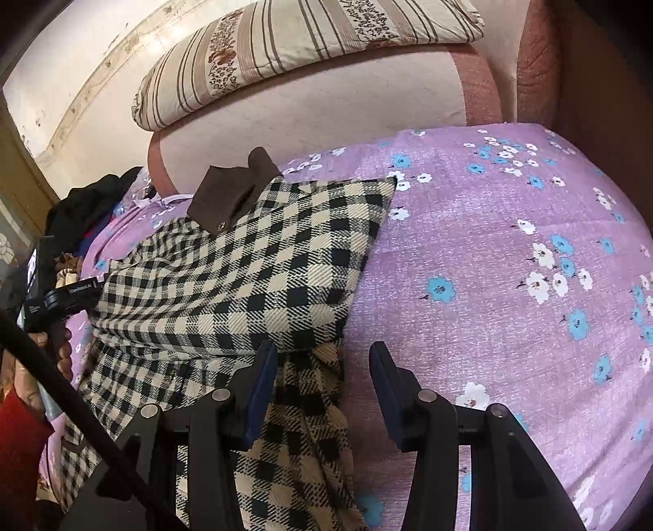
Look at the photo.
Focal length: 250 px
Q: Is the point at (194, 113) in front of the point at (516, 159), as seen from the camera? (yes/no)
A: no
Q: Is the point at (466, 126) in front of the point at (467, 458), as seen from the camera? (yes/no)
A: no
Q: Is the point at (397, 258) in front of the point at (220, 124), as seen from the camera? (yes/no)
A: yes
